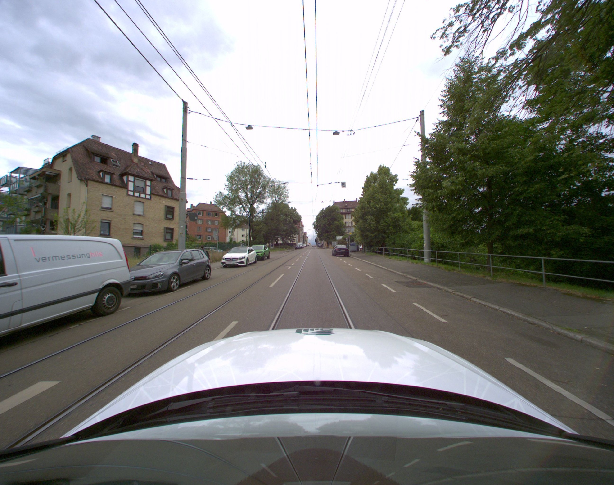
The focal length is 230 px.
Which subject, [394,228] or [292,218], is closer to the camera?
[394,228]

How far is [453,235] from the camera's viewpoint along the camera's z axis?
10.8m

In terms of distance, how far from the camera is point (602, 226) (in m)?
9.14

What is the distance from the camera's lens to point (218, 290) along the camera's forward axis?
7.76 metres

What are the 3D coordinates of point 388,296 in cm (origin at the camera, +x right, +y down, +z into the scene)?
(226, 160, 676)

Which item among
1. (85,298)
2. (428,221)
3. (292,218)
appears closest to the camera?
(85,298)

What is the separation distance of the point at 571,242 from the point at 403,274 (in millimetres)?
6942

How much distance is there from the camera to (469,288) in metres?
7.46

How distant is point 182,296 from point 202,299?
3.06 ft

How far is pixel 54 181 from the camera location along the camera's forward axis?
2953cm

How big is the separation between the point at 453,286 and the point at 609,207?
8811 mm

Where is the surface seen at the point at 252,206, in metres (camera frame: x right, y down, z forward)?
(-12.63, -7.33, 49.65)

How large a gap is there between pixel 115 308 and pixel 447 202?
38.9 feet

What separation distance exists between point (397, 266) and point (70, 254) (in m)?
14.4

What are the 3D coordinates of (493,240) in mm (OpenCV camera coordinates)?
(8022, -22, 10099)

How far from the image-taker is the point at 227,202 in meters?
47.8

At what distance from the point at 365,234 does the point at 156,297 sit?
2181cm

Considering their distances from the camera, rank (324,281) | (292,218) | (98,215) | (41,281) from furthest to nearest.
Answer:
(292,218) → (98,215) → (324,281) → (41,281)

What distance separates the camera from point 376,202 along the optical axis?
25421mm

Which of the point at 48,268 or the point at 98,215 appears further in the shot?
the point at 98,215

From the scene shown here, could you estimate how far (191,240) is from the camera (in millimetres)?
70328

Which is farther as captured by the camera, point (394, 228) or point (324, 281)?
point (394, 228)

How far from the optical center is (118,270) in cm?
574
